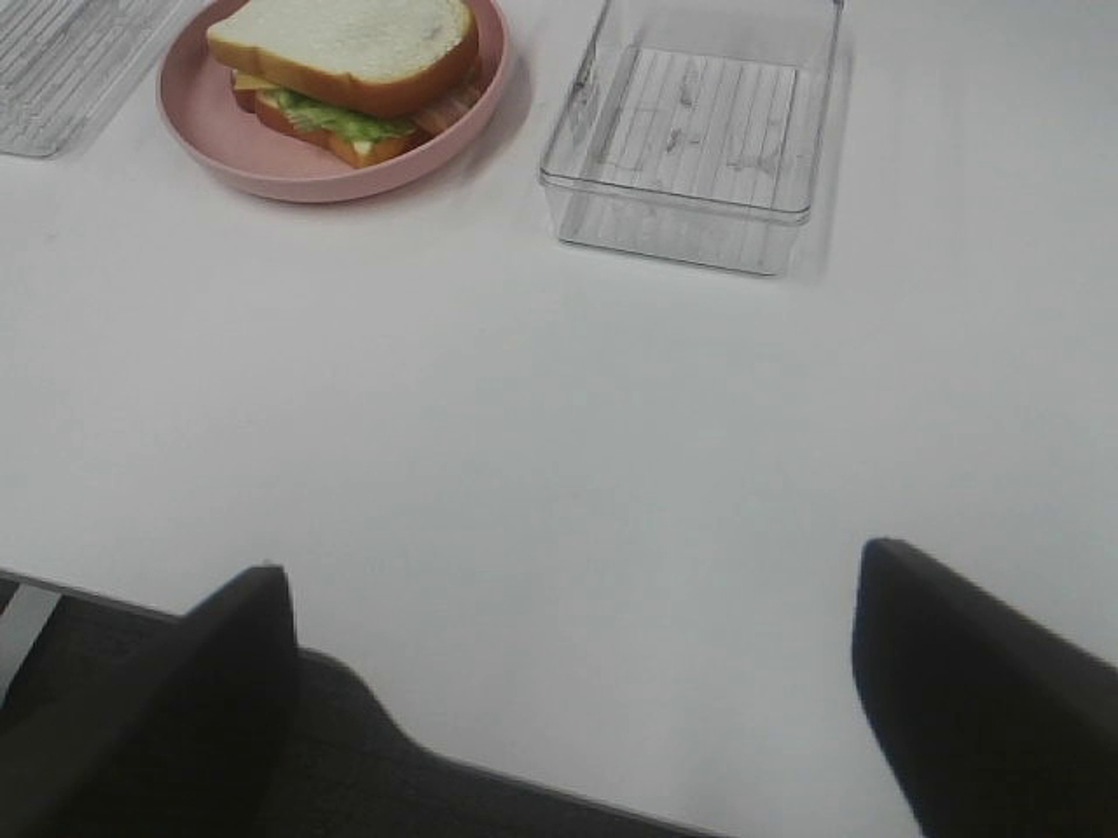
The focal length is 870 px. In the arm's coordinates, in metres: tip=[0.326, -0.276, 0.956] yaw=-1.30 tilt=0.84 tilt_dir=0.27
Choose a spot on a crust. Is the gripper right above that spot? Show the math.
Crust: pixel (402, 96)
Where the gripper would land: (535, 756)
Gap right in the image ≈ -0.075 m
Gap up in the image ≈ 0.325 m
Image right, in the arm's axes = (cos(yaw), sin(yaw)) = (cos(-1.30), sin(-1.30)) = (0.267, -0.964)
Image up, in the arm's axes = (-sin(yaw), cos(yaw)) = (0.964, 0.267)
Move = gap right × image right + gap up × image up = -0.075 × (0.267, -0.964) + 0.325 × (0.964, 0.267) = (0.293, 0.159) m
New position = tip + move = (0.326, -0.276) + (0.293, 0.159) = (0.619, -0.117) m
Length of the move = √(0.293² + 0.159²) = 0.333 m
Lined up (within 0.02 m)? 0.333 ≥ 0.02, so no
